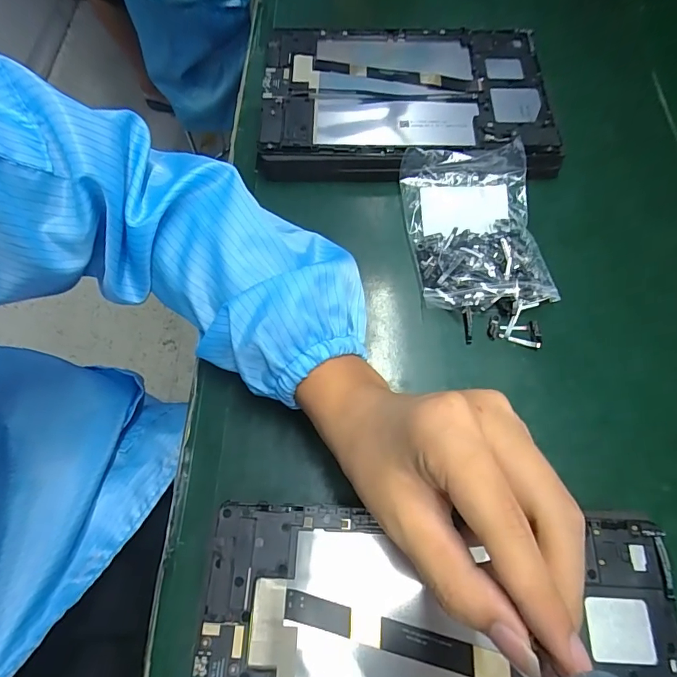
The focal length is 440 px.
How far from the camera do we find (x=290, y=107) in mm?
368

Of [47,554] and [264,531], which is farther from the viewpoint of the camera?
[47,554]

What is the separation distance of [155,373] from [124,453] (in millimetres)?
699

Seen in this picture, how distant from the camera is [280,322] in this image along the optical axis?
9.15 inches

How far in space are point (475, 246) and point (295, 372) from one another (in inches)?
7.00

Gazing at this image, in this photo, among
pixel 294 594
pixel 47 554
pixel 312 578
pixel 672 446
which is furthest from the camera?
pixel 312 578

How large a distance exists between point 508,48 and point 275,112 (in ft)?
0.725

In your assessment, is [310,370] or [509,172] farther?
[509,172]

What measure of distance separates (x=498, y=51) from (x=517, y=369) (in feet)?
0.977

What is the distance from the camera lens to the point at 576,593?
0.478 ft

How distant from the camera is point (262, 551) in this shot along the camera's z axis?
0.770 ft

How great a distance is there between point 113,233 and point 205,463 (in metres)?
0.152

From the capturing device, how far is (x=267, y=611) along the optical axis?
0.225 meters

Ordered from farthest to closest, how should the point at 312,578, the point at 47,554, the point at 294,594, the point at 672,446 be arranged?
the point at 312,578, the point at 47,554, the point at 672,446, the point at 294,594

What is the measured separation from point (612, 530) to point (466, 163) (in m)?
0.269

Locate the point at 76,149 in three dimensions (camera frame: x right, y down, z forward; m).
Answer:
(-0.140, -0.101, 0.238)

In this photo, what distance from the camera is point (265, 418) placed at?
0.298 meters

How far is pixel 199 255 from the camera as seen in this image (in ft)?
0.872

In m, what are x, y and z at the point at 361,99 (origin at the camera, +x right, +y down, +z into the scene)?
(0.020, -0.203, 0.376)

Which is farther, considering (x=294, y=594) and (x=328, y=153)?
(x=328, y=153)

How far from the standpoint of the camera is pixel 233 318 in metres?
0.243

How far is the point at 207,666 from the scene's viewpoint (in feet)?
0.702

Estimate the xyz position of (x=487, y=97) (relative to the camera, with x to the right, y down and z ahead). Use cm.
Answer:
(12.6, -20.5, 37.6)
